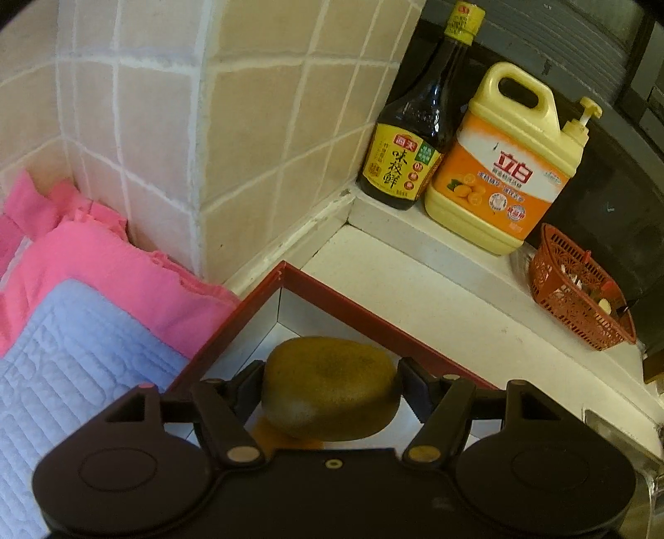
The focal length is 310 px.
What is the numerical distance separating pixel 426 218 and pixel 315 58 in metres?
0.267

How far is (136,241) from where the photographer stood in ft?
0.647

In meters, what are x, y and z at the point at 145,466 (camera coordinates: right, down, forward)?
(-0.040, 0.039, 0.050)

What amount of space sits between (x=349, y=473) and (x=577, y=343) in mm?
444

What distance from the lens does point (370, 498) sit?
4.8 centimetres

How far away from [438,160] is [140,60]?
300 millimetres

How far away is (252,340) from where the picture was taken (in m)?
0.187

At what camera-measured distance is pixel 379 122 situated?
307 millimetres

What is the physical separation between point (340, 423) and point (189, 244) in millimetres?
128

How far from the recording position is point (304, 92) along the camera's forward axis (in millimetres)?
162

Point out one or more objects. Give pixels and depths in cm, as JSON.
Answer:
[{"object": "yellow-orange detergent jug", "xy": [506, 166], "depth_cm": 27.9}, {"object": "dark soy sauce bottle", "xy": [415, 137], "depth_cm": 29.3}, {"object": "red plastic basket", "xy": [577, 290], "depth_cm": 27.8}, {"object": "red-rimmed white tray", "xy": [332, 305], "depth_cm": 17.4}, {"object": "brown kiwi", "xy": [327, 386], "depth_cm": 11.8}]

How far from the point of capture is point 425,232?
1.173ft

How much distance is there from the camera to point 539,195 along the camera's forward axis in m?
0.284

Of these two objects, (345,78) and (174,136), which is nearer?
(174,136)

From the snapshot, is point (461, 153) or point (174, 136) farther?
point (461, 153)

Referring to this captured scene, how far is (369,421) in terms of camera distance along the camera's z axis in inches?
4.57

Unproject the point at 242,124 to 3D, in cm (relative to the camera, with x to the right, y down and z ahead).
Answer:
(-4.4, -8.0, 13.4)
